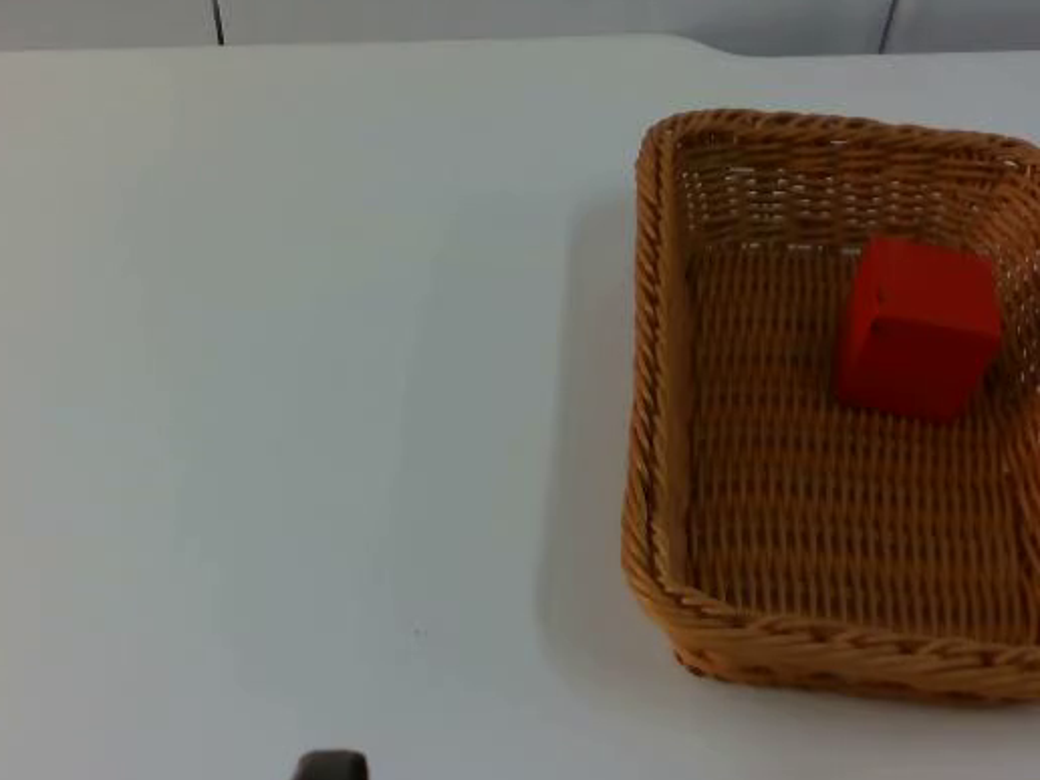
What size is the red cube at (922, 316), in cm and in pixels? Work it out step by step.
Physical size ≈ 6.9 cm
Opposite edges: (902, 413), (938, 246)
Size in pixels = sqrt((938 - 902)^2 + (413 - 246)^2) = 171 px
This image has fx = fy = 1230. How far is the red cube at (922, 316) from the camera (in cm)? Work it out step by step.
Depth = focal length * physical size / size in pixels = 1230 * 6.9 / 171 = 49.6 cm
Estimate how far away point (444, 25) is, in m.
0.746
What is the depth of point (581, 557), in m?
0.496
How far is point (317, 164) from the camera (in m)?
0.672
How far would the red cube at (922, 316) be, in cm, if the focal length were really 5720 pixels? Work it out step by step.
Depth = focal length * physical size / size in pixels = 5720 * 6.9 / 171 = 230.8 cm
